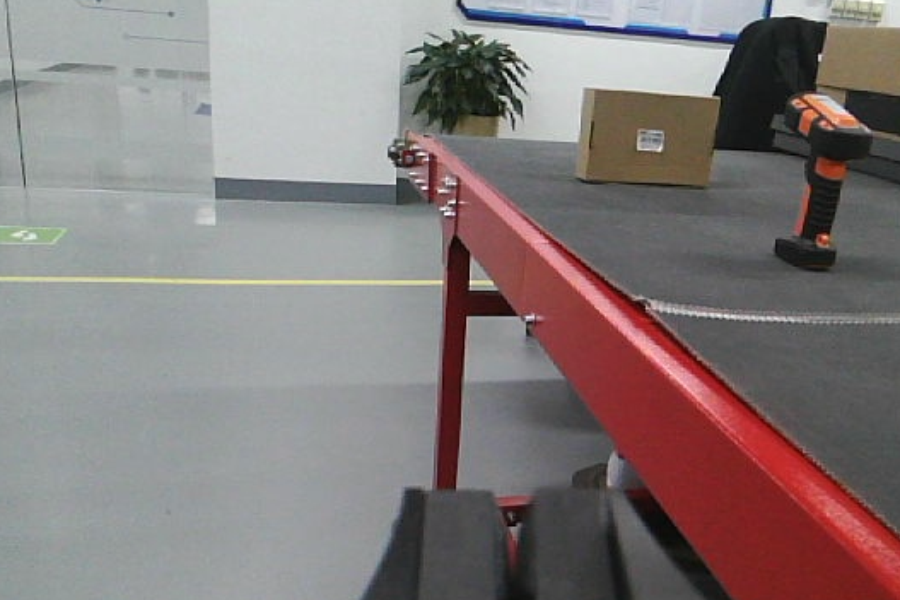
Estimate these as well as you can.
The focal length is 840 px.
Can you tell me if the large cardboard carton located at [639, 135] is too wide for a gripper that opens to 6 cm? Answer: Yes.
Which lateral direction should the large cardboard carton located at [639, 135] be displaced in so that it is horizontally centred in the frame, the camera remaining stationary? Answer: left
